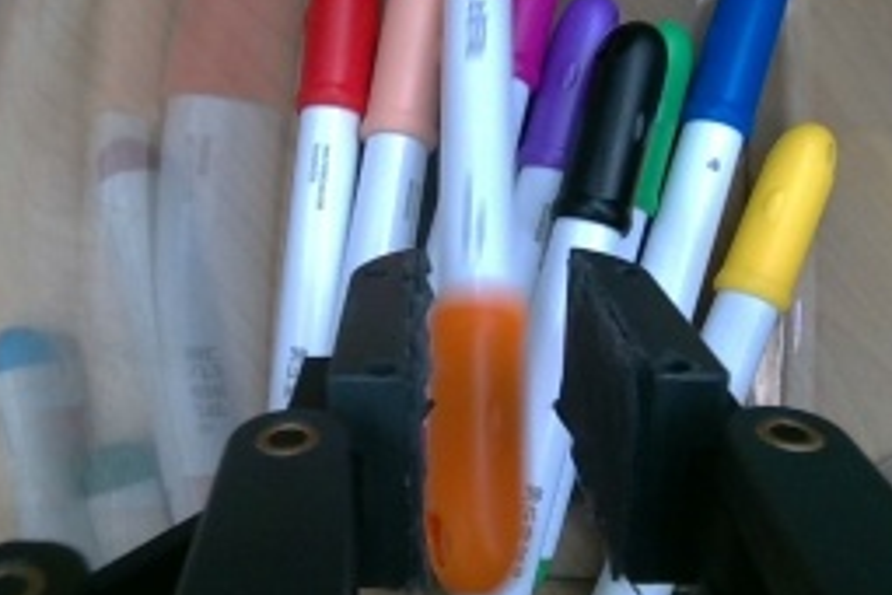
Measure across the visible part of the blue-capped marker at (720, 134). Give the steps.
Real size ≈ 1.5 cm
Endpoints: (683, 123), (744, 141)
Size in pixels = sqrt((744 - 683)^2 + (141 - 123)^2) = 64 px
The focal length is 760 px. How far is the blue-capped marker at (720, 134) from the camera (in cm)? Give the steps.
Depth = focal length * real size / size in pixels = 760 * 1.5 / 64 = 17.8 cm
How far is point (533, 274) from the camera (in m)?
0.167
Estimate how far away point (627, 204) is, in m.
0.167
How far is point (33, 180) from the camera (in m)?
0.182
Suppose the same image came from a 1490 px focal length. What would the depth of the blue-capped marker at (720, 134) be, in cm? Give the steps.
Depth = focal length * real size / size in pixels = 1490 * 1.5 / 64 = 34.9 cm
